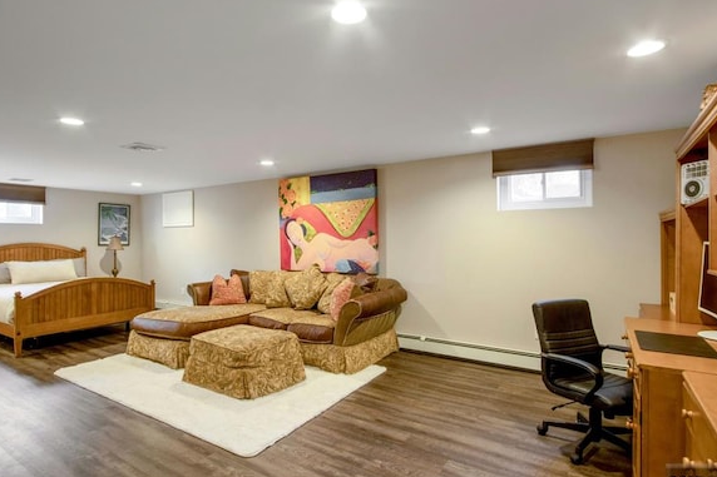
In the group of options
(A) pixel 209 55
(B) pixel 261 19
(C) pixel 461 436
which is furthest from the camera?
(C) pixel 461 436

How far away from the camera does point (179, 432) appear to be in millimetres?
2744

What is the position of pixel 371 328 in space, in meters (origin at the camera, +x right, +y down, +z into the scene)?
(0.14, 1.00, 4.24)

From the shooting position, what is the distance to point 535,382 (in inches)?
148

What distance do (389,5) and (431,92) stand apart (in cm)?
102

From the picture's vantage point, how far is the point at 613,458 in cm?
250

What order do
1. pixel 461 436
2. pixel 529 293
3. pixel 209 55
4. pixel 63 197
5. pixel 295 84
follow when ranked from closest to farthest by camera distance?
pixel 209 55
pixel 295 84
pixel 461 436
pixel 529 293
pixel 63 197

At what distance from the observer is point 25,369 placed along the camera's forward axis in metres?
4.02

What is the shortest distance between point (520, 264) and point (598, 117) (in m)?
1.62

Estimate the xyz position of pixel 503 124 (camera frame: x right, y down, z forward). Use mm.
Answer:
(1213, -961, 3235)

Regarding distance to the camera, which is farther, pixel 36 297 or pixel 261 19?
pixel 36 297

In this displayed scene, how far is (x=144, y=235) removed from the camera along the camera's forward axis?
7.66m

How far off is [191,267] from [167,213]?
1.22 meters

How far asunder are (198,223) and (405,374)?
473 centimetres

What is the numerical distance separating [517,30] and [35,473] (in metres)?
3.59

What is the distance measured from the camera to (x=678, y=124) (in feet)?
11.0

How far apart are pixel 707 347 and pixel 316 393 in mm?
2723

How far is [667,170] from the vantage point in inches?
137

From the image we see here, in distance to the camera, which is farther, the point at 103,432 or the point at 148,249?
the point at 148,249

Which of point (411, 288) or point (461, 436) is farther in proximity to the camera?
point (411, 288)

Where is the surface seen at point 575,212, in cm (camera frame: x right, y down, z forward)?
(214, -26, 384)

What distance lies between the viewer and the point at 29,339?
534 centimetres

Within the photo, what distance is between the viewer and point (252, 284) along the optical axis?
17.7ft
